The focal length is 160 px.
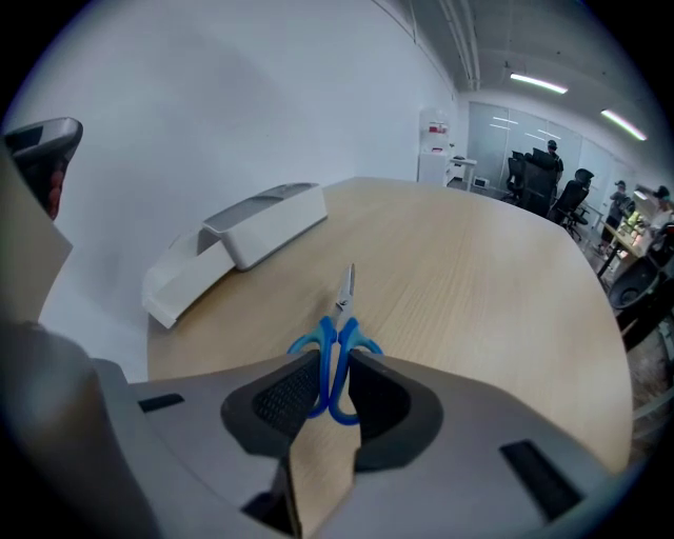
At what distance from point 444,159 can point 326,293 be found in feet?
6.112

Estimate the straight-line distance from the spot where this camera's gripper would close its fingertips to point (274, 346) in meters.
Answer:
0.089

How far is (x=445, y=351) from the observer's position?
0.134 metres

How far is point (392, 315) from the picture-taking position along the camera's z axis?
17.7cm

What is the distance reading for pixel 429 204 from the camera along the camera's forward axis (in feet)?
1.363

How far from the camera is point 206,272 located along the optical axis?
220mm

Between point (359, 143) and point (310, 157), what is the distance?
368mm

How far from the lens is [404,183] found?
2.061 ft

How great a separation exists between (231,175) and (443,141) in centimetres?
184.7

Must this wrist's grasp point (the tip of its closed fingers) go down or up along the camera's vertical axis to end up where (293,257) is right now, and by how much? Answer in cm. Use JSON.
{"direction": "up", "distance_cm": 8.0}

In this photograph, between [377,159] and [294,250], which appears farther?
[377,159]

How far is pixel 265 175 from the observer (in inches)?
19.08

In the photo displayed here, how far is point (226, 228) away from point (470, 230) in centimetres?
48.7

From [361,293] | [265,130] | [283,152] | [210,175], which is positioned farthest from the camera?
[283,152]

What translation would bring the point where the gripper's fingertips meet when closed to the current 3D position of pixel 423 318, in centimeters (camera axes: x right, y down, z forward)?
(10.7, 0.0, 6.0)

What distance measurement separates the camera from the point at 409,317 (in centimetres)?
17.1

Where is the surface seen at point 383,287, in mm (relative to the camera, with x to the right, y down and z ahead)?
(63, 21, 209)

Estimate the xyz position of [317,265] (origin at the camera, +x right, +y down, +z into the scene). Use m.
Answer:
(-0.032, -0.010, 0.262)

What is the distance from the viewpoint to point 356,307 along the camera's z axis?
0.631 feet

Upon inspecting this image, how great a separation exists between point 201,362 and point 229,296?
0.364ft

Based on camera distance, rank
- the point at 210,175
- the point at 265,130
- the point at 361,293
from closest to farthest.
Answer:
the point at 361,293, the point at 210,175, the point at 265,130

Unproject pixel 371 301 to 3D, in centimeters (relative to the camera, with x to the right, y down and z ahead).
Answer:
(4.3, 3.7, 19.6)

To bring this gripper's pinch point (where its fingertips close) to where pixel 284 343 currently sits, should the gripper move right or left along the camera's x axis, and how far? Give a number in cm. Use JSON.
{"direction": "left", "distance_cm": 5.1}

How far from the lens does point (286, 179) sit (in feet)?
1.803

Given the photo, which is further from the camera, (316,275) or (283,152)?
(283,152)

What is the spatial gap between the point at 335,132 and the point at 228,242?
72.8cm

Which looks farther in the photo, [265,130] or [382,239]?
[265,130]
